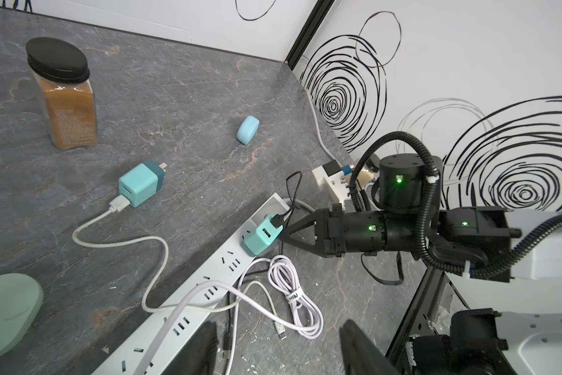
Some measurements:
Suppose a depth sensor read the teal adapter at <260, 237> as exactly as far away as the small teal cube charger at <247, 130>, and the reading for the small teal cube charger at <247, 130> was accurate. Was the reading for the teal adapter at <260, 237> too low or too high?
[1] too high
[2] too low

1

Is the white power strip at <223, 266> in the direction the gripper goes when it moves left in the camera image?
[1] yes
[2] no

1

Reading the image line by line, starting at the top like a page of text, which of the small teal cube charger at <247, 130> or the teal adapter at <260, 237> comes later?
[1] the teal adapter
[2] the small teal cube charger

1

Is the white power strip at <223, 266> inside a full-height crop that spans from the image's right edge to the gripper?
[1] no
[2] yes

1

